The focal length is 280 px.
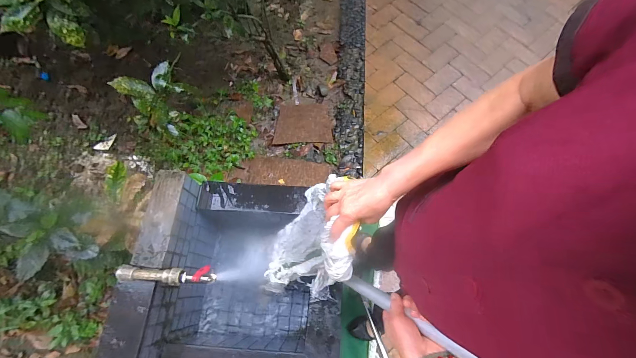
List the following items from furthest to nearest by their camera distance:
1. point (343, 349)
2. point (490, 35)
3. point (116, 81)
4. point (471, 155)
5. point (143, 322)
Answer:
point (490, 35), point (343, 349), point (116, 81), point (143, 322), point (471, 155)

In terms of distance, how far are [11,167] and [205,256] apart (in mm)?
1138

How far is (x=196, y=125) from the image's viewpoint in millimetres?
1447

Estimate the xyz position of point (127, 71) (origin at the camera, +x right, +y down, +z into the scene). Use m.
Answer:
(-1.065, -0.602, 1.588)

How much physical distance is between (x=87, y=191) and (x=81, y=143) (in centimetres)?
27.1

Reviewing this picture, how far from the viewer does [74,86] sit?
4.916ft

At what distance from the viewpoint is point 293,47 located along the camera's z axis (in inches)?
66.23

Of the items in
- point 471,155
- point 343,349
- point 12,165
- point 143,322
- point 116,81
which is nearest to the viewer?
point 471,155

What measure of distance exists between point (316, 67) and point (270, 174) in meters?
0.709

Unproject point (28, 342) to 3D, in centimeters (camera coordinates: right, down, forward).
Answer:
(-112.0, 63.3, 110.3)

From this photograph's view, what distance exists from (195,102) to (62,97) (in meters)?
0.740

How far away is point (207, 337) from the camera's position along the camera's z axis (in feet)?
3.507

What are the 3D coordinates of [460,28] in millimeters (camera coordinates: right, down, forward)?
(851, -901, 1699)

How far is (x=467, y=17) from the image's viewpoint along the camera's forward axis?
5.684ft

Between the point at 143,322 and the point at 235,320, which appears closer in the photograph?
the point at 143,322

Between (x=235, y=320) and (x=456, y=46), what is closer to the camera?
(x=235, y=320)

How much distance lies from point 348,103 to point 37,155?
1580 millimetres

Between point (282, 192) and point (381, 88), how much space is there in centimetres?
90.4

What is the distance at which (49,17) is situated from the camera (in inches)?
34.17

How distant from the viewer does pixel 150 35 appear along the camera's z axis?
1528 mm

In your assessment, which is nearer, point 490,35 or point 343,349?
point 343,349

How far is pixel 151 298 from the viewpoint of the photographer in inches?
31.10

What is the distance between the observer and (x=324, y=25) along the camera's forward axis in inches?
69.87
